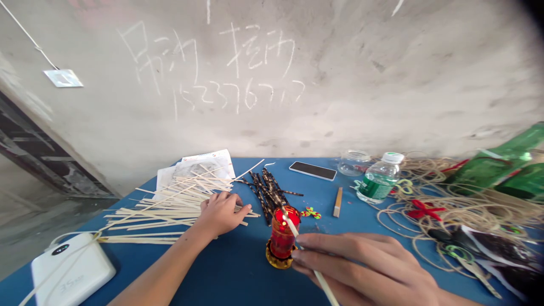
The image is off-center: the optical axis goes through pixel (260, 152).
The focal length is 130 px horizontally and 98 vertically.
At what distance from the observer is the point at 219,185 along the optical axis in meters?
0.45

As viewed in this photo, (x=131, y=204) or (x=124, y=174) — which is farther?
(x=124, y=174)

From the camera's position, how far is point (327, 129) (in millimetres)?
582

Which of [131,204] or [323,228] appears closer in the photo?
[323,228]

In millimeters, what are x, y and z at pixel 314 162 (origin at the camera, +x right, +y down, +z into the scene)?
(238, 57, 588)

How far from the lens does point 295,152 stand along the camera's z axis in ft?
2.19

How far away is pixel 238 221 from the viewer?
278mm

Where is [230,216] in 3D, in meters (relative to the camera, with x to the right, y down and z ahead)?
(-0.061, 0.170, 0.267)

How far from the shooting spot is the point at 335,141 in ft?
2.02

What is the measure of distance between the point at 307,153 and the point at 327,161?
10.4cm

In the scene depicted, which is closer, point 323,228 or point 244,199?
point 323,228

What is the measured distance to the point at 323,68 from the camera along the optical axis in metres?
0.45

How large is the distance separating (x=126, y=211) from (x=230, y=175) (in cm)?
29.7

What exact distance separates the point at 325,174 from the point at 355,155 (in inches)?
5.28

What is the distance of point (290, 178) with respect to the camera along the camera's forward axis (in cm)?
48.2

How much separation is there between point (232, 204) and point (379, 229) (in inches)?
13.40

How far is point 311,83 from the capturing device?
1.574 feet

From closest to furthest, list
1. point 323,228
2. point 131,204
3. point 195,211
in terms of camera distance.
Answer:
point 323,228, point 195,211, point 131,204

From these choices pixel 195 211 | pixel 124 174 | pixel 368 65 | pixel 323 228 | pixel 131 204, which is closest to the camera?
pixel 323 228

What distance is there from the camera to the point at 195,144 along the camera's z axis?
2.271 feet

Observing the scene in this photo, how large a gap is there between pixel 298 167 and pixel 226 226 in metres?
0.39

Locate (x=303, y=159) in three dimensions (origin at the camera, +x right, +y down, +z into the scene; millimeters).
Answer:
(199, 44, 621)

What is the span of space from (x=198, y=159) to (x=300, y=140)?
1.676ft
